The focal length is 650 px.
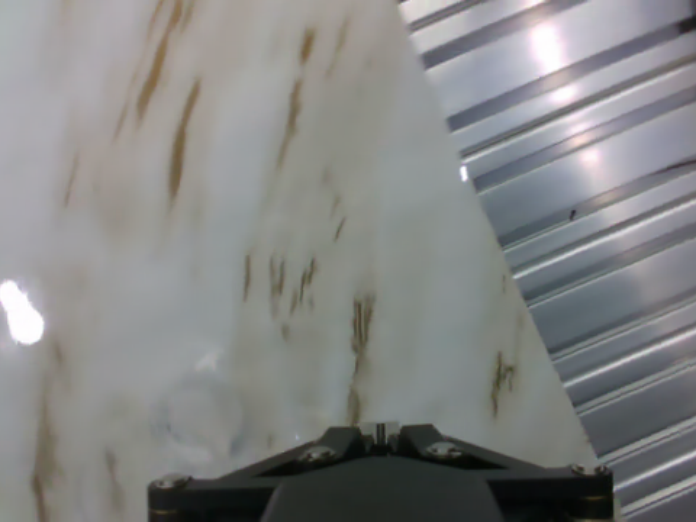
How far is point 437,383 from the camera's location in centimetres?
41.7

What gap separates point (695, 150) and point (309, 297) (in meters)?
0.26

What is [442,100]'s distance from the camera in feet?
1.28

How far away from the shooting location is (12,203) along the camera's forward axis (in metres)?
0.41

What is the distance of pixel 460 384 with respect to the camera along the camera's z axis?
417 mm

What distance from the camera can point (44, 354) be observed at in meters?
0.42

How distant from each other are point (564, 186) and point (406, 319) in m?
0.13

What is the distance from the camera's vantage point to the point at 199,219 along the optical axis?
40.3cm

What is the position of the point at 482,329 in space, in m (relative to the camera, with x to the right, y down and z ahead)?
(0.085, 0.044, 0.411)

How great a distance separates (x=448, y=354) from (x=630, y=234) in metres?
0.14

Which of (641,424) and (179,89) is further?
(641,424)

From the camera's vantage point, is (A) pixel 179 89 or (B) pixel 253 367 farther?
(B) pixel 253 367

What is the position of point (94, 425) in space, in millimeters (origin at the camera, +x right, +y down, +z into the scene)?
(-158, 103, 426)

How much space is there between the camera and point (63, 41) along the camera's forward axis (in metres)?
0.39

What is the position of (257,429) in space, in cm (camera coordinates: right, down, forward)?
(-5.7, 10.7, 42.3)

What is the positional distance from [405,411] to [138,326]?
174mm

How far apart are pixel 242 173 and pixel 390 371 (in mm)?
154

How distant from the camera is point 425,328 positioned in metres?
0.41

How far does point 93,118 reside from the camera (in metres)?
0.40

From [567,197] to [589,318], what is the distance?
7.9 cm
